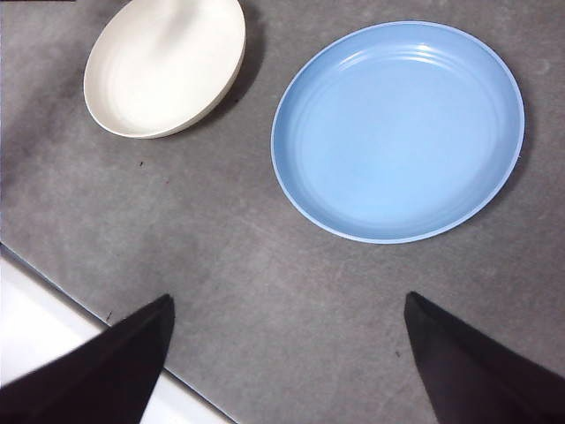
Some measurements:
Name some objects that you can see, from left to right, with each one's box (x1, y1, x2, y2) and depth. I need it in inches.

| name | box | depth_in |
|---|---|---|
| white bowl | [84, 0, 245, 139] | 18.0 |
| blue plate | [271, 21, 524, 243] | 13.6 |

